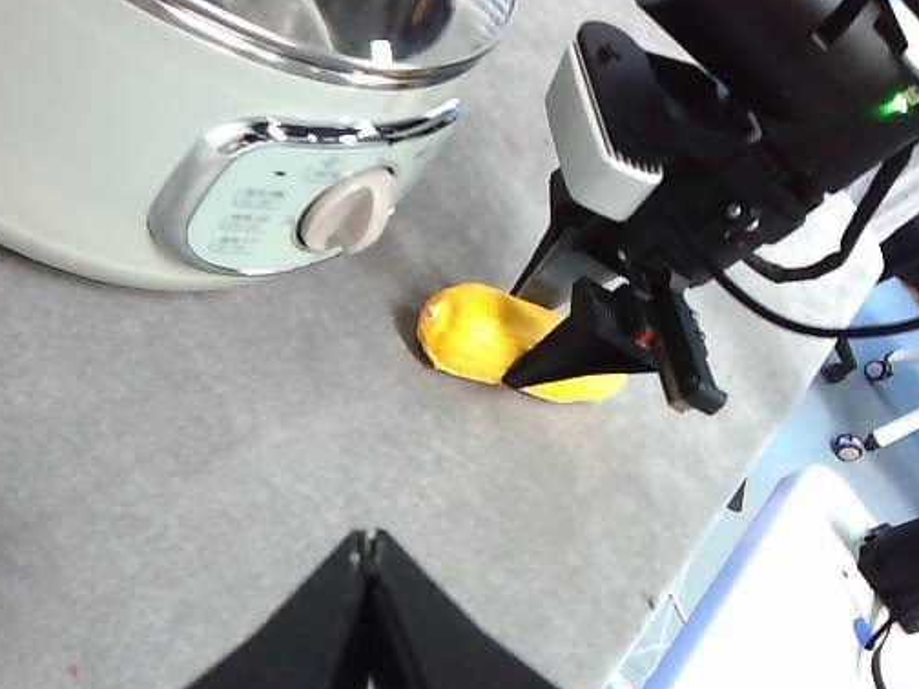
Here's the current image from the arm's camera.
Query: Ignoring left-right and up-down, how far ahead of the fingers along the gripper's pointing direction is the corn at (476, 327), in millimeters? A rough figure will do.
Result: 259
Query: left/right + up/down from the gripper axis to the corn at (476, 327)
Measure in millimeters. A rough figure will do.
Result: right by 51 and down by 36
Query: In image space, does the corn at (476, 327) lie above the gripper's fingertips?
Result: yes
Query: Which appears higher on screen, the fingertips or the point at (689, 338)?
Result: the point at (689, 338)
